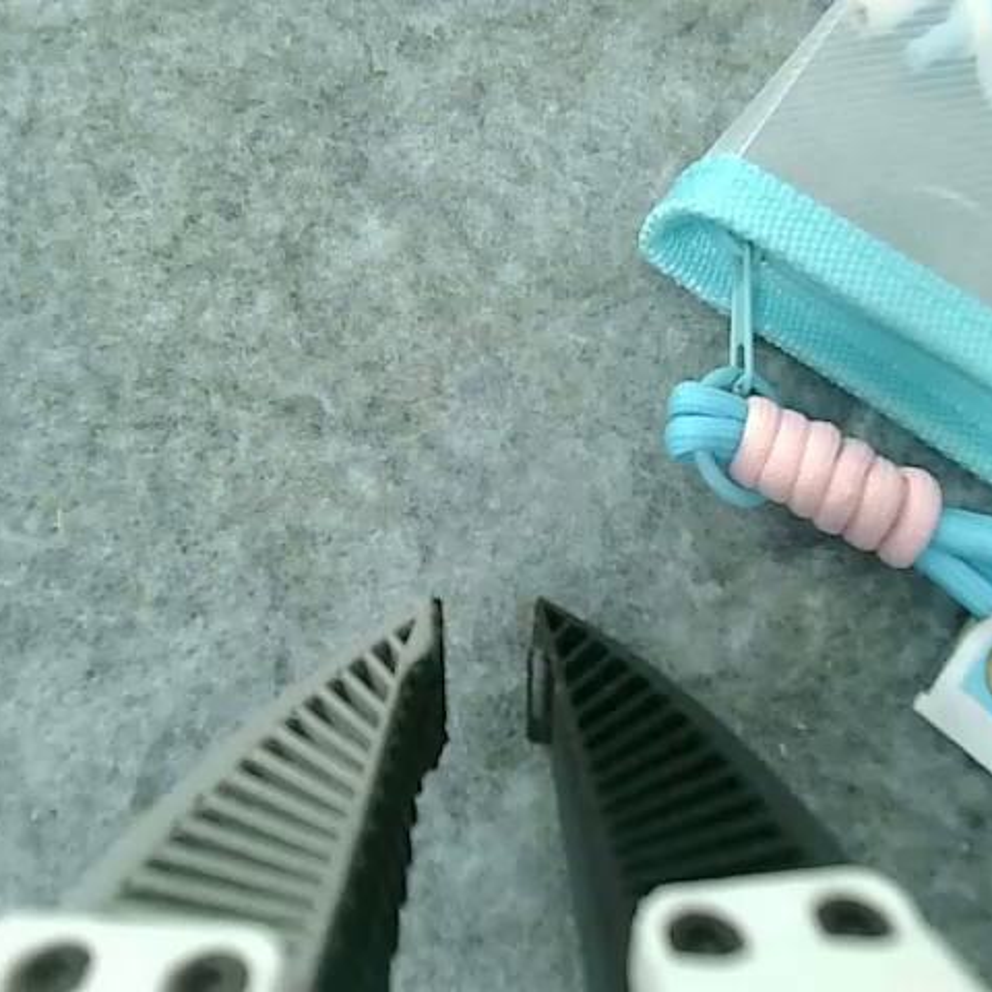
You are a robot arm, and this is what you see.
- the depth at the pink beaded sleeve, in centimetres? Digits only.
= 14
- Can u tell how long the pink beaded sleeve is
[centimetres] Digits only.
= 3
